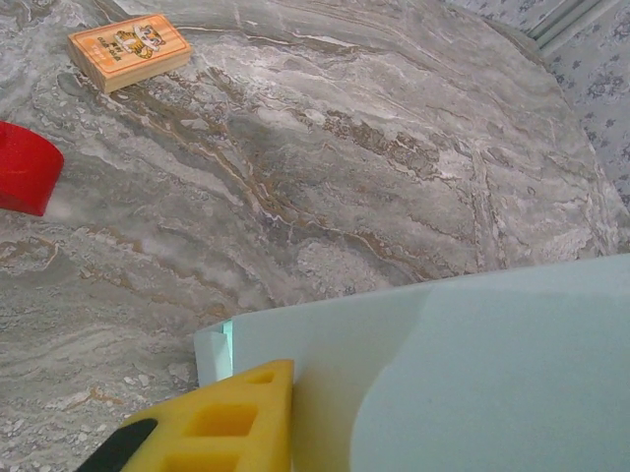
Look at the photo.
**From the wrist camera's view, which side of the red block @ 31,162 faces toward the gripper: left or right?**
Right

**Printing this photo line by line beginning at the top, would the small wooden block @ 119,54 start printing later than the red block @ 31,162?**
No

